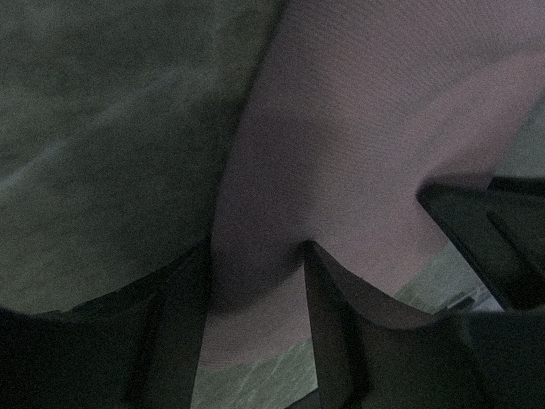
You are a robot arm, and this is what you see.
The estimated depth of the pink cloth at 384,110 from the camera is 13.1 centimeters.
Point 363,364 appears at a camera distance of 5.5 centimeters.
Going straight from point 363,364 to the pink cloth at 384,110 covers 10.3 centimeters.
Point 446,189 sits 17.9 centimeters from the camera.
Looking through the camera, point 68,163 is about 10.1 centimeters away.
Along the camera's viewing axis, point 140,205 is 12.2 centimeters out.
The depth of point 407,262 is 23.2 centimeters.
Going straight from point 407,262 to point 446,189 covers 7.2 centimeters.
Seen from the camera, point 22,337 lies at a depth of 4.1 centimeters.
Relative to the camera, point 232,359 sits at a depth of 17.1 centimeters.
